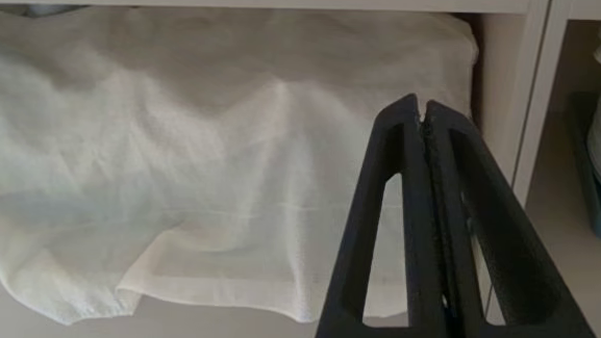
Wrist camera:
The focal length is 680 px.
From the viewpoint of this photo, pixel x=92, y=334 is 983 mm away.
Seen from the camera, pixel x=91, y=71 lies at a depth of 835 mm.
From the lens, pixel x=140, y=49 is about 836 mm away.
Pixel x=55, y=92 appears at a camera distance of 849 mm.
